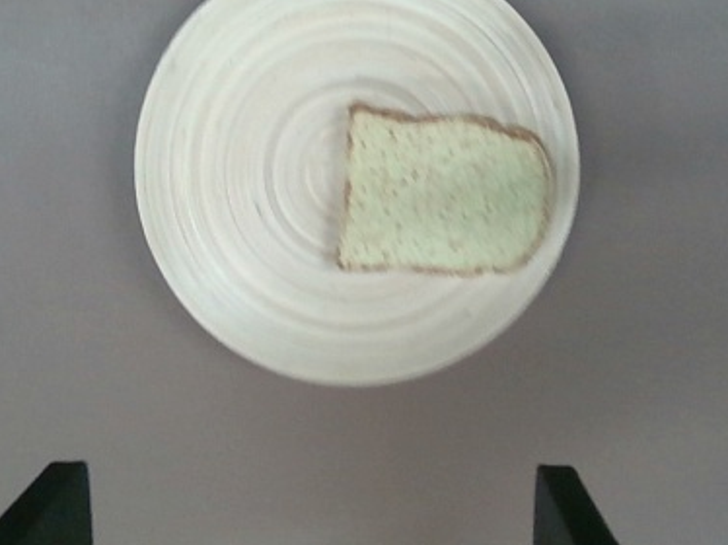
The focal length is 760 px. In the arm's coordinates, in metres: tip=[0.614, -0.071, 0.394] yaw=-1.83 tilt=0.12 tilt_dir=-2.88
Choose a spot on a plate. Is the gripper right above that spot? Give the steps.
Plate: at (242, 197)
Spot straight below the gripper: (313, 207)
Offset right in the image ≈ -0.051 m
Offset up in the image ≈ 0.010 m
Image right, in the arm's axes = (cos(yaw), sin(yaw)) = (cos(-1.83), sin(-1.83)) = (-0.256, -0.967)
Image up, in the arm's axes = (-sin(yaw), cos(yaw)) = (0.967, -0.256)
Move = offset right * image right + offset up * image up = -0.051 * (-0.256, -0.967) + 0.010 * (0.967, -0.256) = (0.023, 0.047) m
Target = tip + move = (0.614, -0.071) + (0.023, 0.047) = (0.637, -0.024) m
Length of the move = sqrt(0.023^2 + 0.047^2) = 0.052 m
Lined up (within 0.02 m)? 0.052 >= 0.02, so no
